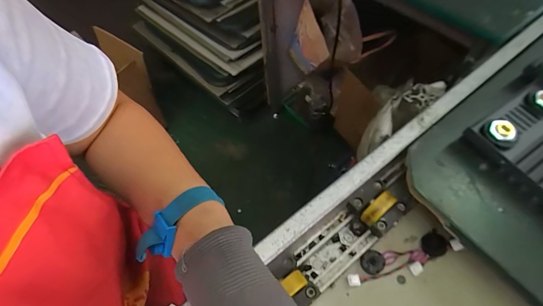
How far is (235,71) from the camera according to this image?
1093 mm

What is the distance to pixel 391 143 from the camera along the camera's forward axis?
0.37 meters

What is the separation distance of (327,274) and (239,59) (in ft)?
2.94

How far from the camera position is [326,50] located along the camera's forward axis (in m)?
0.99

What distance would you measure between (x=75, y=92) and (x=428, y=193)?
35.6cm

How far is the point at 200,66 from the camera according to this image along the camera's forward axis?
1.18 metres

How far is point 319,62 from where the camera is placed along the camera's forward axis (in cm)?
102.9

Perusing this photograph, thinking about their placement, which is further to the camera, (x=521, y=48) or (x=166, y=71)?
(x=166, y=71)

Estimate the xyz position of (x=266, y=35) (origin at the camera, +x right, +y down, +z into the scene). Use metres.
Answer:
(-0.017, -0.407, 1.055)

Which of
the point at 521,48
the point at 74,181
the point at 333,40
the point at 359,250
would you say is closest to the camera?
the point at 74,181

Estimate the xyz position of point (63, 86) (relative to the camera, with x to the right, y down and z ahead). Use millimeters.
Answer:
(-163, -52, 238)

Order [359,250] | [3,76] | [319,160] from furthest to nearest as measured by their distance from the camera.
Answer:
[319,160], [359,250], [3,76]

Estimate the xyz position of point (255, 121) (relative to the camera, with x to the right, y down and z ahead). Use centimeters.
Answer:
(-6.7, -13.0, 126.7)

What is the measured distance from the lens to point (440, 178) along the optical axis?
342 mm

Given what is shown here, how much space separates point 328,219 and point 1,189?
0.994 feet

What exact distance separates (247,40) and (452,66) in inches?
26.80

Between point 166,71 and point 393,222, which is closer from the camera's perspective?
point 393,222

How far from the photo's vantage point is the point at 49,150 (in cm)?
18.0

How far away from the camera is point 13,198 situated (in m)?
0.17

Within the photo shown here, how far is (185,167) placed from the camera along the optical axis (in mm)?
285

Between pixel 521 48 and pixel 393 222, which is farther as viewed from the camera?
pixel 521 48

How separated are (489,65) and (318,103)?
0.76 meters

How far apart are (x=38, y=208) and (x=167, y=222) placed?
0.266 ft
